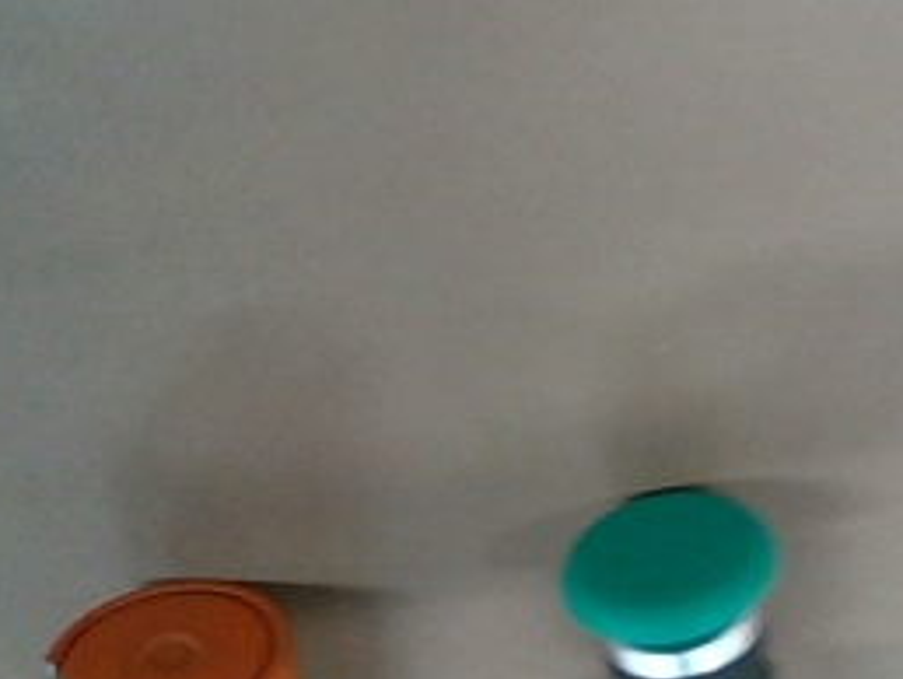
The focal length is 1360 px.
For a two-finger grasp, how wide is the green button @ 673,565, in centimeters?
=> 3.7 centimeters
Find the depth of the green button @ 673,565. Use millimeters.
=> 237 millimeters
